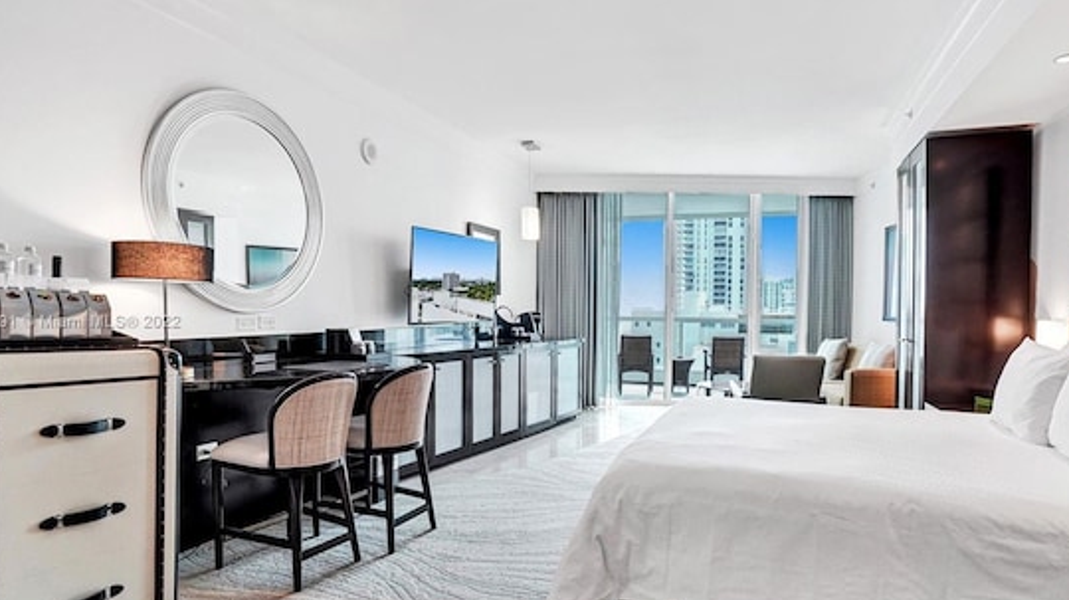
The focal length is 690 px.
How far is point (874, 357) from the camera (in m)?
5.87
